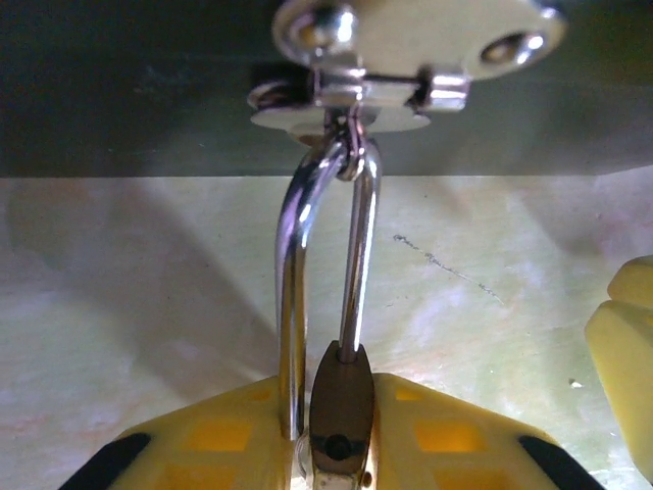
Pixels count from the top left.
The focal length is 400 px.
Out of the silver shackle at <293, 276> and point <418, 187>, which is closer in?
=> the silver shackle at <293, 276>
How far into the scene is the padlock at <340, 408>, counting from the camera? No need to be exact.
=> 8 cm
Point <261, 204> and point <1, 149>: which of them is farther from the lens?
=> point <261, 204>
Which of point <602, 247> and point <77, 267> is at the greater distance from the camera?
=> point <602, 247>
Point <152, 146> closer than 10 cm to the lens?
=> yes
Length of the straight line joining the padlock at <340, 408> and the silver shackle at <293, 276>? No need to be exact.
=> 3 cm
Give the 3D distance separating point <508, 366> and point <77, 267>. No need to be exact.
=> 12 cm
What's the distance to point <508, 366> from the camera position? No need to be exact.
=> 12 cm
